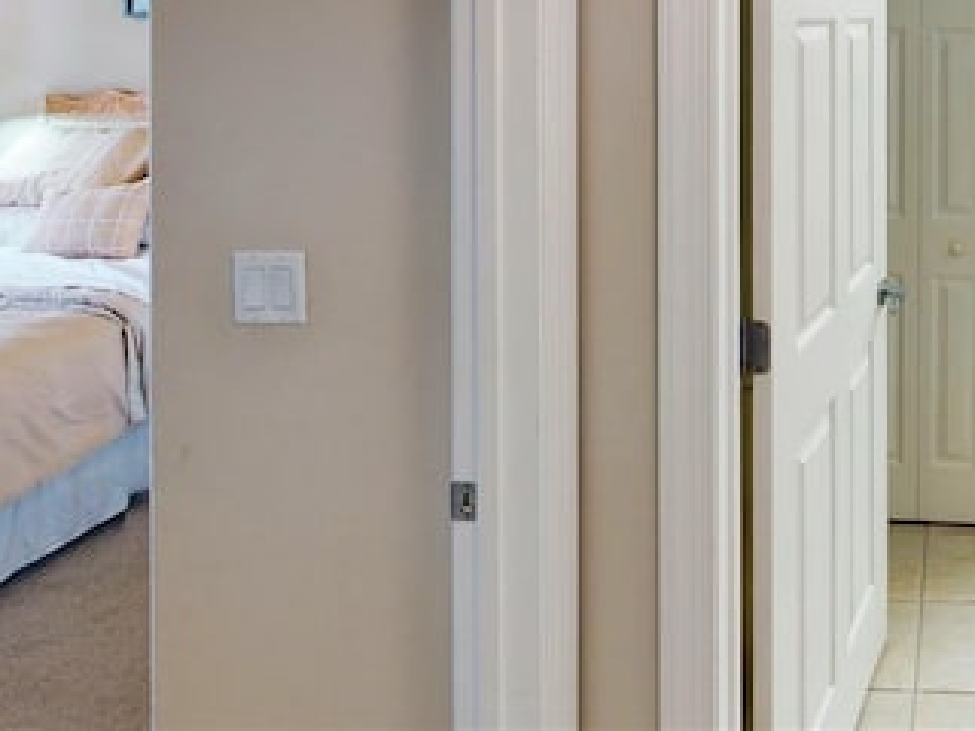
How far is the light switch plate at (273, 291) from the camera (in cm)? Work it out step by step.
Opposite edges: (231, 287), (305, 287)
Physical size ≈ 9.8 cm
Size in pixels = 305 − 231 = 74 px
Focal length ≈ 1470 px
Depth = focal length × physical size ÷ size in pixels = 1470 × 9.8 ÷ 74 = 194.7 cm
